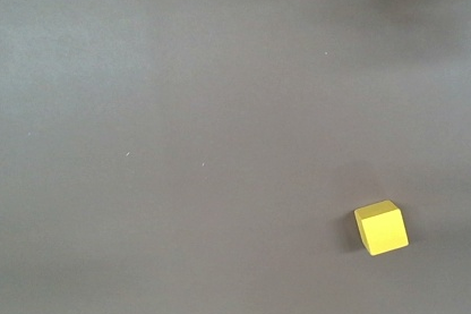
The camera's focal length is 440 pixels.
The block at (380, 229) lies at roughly 54.4 centimetres from the camera.
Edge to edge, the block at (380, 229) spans 5.7 centimetres.
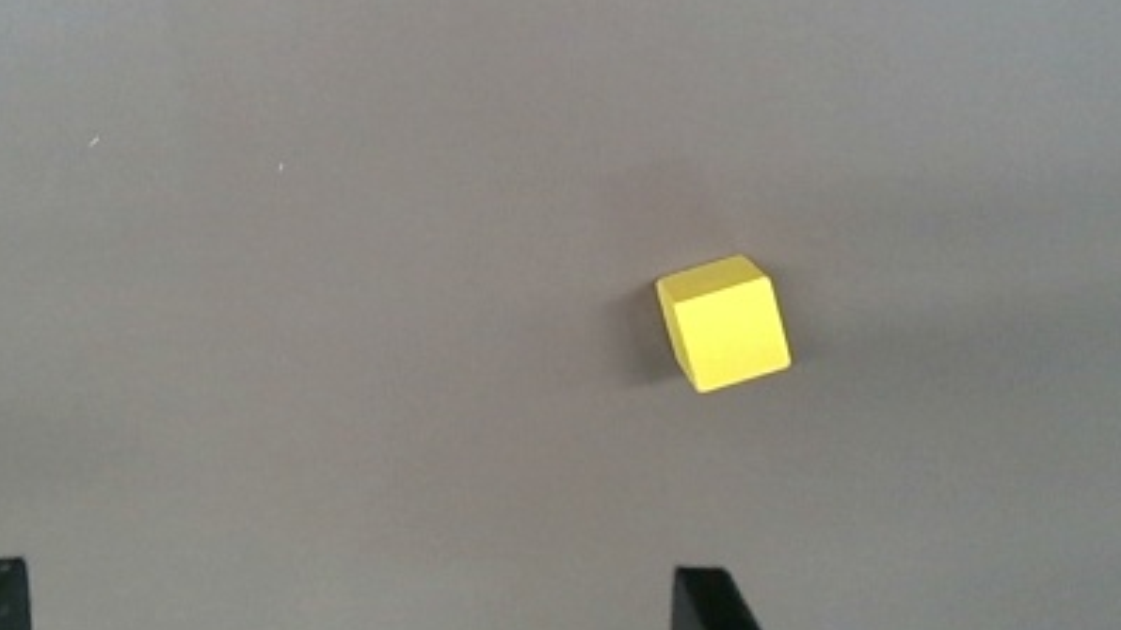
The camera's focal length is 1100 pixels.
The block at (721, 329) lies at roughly 54.7 centimetres from the camera.
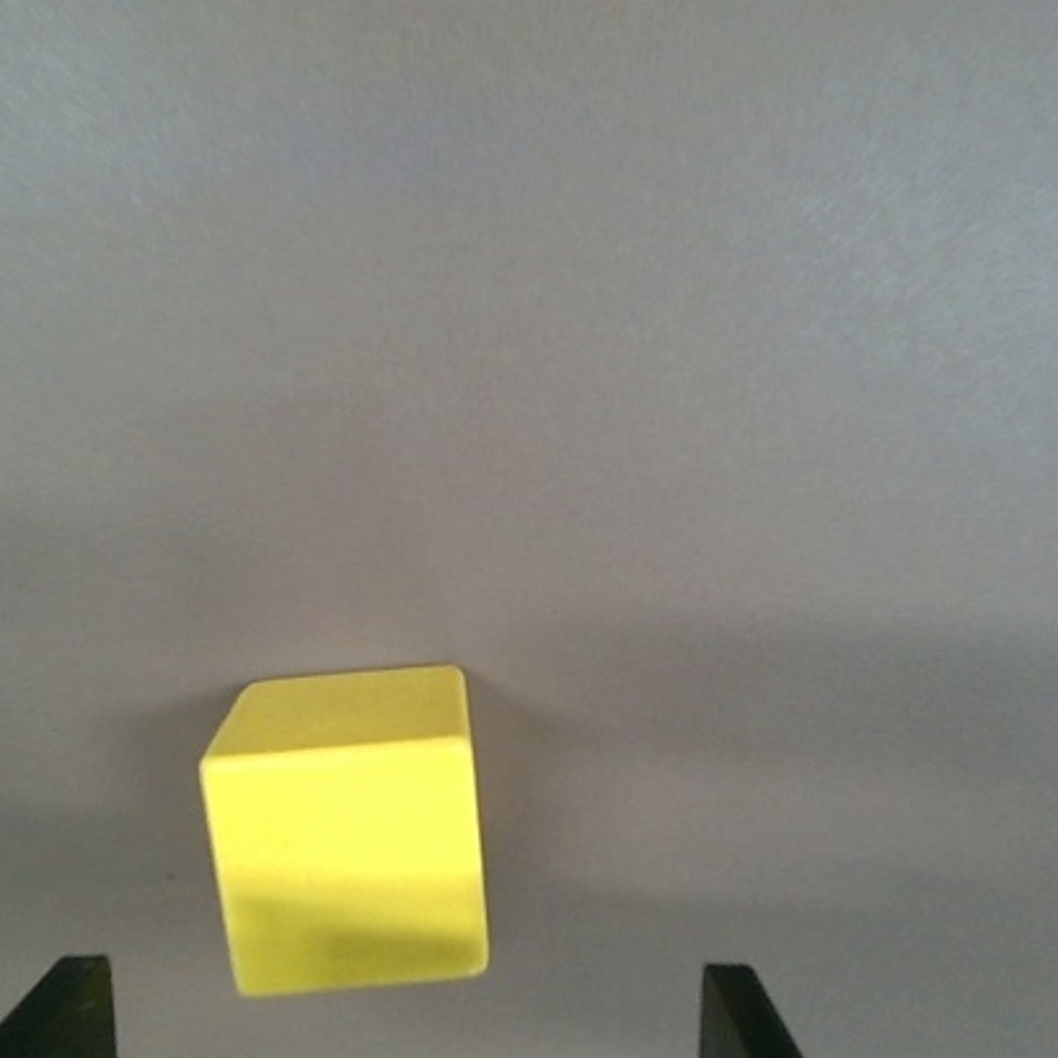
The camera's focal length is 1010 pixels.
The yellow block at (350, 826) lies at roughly 18.8 centimetres from the camera.
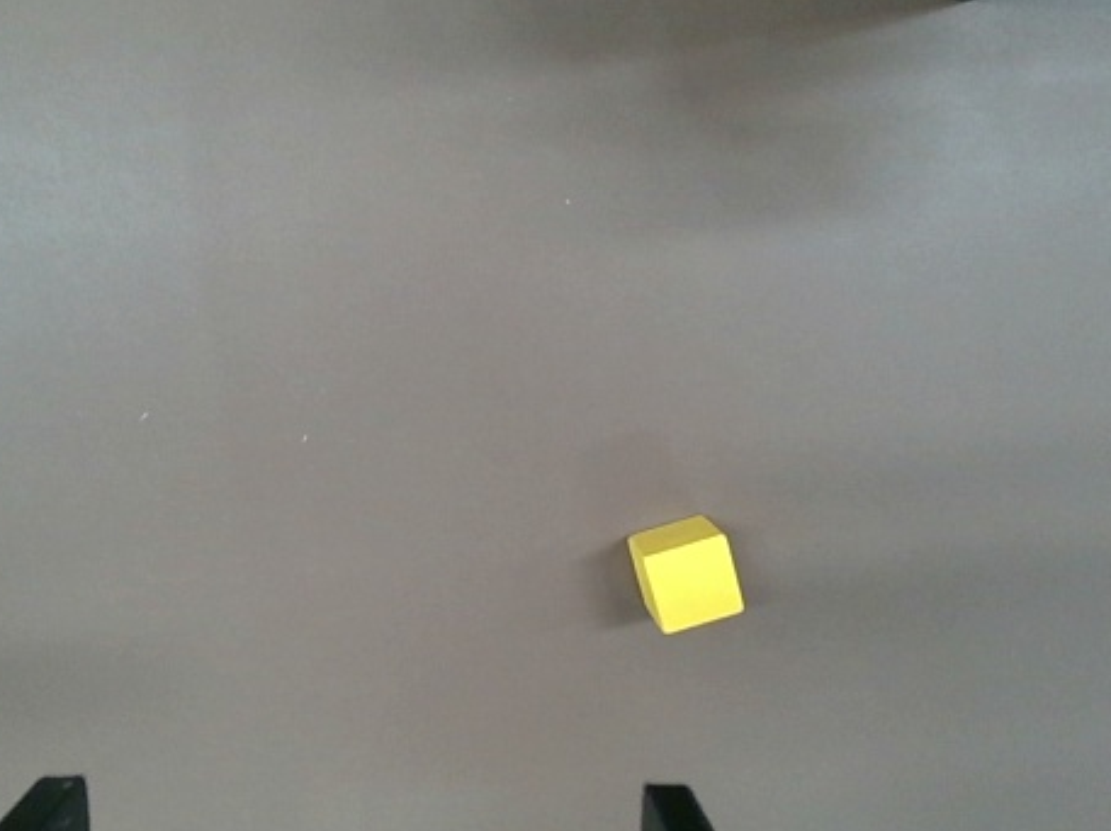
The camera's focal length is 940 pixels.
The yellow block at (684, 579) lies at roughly 54.6 centimetres from the camera.
